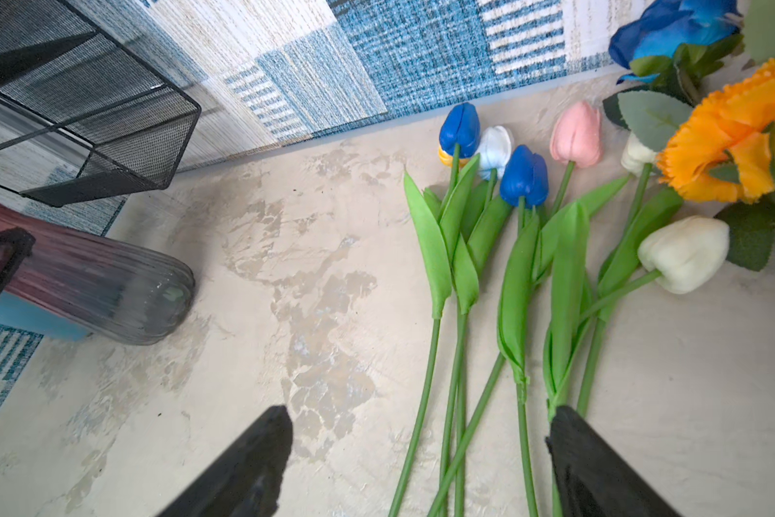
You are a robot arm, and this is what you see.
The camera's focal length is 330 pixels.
A laser rangefinder at the camera fires one pulse that strikes both the blue tulip located at (461, 124) and the white tulip located at (686, 250). Does the reflection off the blue tulip located at (461, 124) come back later?
Answer: yes
Suppose the blue tulip located at (461, 124) and the white tulip located at (686, 250) switched positions. On which side of the blue tulip located at (461, 124) would the white tulip located at (686, 250) then be, right or left?
Answer: left
In a horizontally flipped copy of this photo, which side would the white tulip located at (686, 250) be on compared with the blue tulip located at (461, 124), left or right?
Answer: left
Suppose you skip the blue tulip located at (461, 124) except when it is nearer the camera than the white tulip located at (686, 250). Do you skip the blue tulip located at (461, 124)?
Answer: yes
